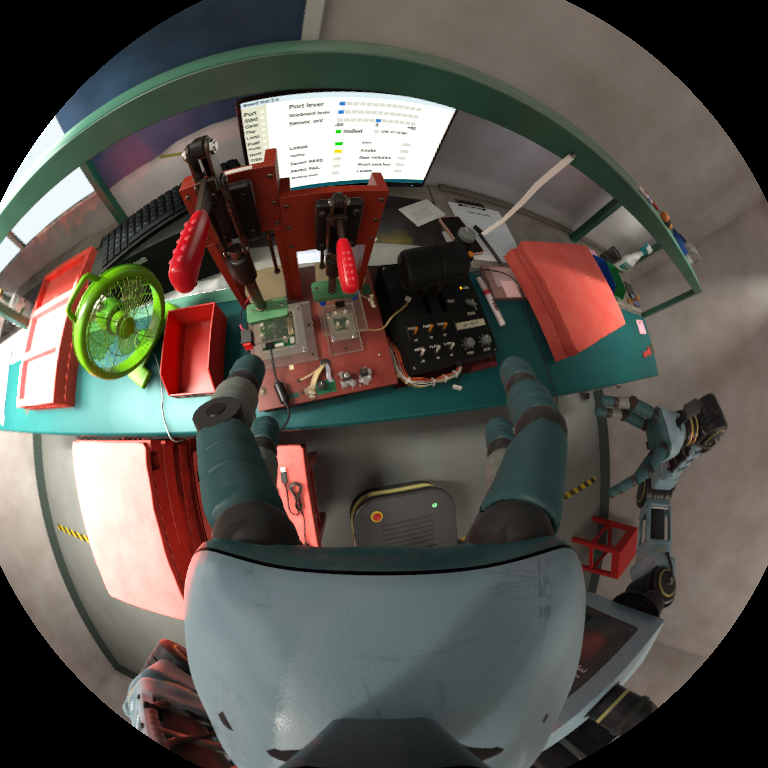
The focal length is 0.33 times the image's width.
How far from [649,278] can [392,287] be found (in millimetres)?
1970

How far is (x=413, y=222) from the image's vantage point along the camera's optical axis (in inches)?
23.12

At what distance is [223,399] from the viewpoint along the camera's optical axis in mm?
75

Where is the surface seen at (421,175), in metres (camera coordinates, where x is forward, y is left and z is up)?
(0.506, -0.098, 0.542)

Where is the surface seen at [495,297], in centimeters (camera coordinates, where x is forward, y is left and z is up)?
(57.3, -27.8, 21.6)

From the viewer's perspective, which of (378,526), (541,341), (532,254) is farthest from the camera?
(378,526)

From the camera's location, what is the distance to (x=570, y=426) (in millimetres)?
1500

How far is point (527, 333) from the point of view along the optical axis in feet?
1.95

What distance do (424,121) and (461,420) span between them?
50.56 inches

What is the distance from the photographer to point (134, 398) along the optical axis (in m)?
0.36

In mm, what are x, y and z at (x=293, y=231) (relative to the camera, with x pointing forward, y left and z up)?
(262, 111, 187)

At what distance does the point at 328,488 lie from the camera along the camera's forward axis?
111.6 centimetres

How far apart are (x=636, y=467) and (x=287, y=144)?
2508 mm

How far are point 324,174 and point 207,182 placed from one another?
45.8 cm

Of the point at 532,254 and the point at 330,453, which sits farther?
the point at 330,453

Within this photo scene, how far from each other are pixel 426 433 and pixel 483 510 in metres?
1.25

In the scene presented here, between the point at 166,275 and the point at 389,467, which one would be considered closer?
the point at 166,275

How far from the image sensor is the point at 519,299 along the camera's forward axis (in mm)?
608

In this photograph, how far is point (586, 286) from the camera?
578mm

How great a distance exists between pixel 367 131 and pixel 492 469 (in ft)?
2.01

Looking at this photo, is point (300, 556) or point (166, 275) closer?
point (300, 556)

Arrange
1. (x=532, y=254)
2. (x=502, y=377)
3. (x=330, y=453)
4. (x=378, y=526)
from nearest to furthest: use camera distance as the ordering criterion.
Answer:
(x=502, y=377)
(x=532, y=254)
(x=378, y=526)
(x=330, y=453)

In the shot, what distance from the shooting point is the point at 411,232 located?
1.898ft
